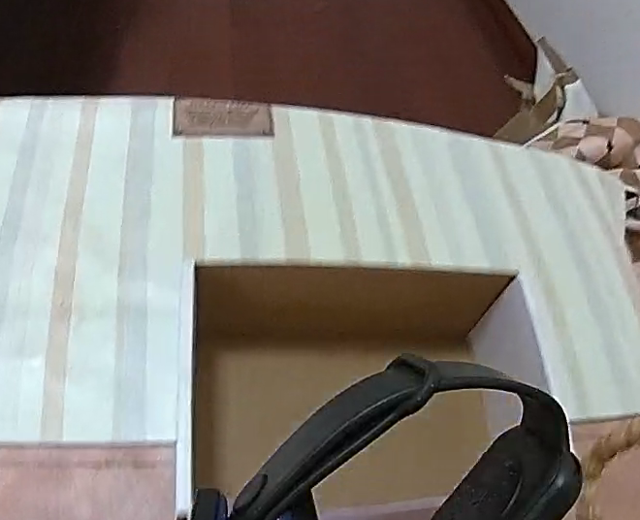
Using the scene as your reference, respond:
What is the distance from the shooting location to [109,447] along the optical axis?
28.5 centimetres

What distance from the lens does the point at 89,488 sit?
0.884ft

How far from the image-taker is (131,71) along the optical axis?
3.817 ft

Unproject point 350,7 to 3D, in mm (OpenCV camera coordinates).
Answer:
(93, -662, 1462)

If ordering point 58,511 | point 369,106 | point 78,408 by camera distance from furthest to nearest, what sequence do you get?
1. point 369,106
2. point 78,408
3. point 58,511

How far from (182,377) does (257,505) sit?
139 mm

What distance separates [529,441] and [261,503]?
6.3 centimetres

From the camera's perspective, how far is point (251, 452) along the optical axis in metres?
0.30

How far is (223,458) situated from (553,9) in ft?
4.54

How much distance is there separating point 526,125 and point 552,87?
10.3 centimetres

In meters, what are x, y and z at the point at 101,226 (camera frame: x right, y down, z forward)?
(-0.140, -0.024, 0.366)

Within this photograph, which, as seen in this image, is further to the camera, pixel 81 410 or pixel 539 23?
pixel 539 23

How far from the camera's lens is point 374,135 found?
463mm

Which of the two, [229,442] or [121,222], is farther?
[121,222]

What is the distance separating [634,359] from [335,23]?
121.1 cm

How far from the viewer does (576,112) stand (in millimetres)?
974

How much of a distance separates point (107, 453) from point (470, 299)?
0.22 metres

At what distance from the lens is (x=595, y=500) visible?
0.32 meters

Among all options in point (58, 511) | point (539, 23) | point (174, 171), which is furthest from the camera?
point (539, 23)

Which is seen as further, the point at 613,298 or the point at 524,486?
the point at 613,298

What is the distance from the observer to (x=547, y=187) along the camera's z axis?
475 mm

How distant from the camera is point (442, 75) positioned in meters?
1.35

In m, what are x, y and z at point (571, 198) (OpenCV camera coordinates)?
(0.214, -0.057, 0.474)
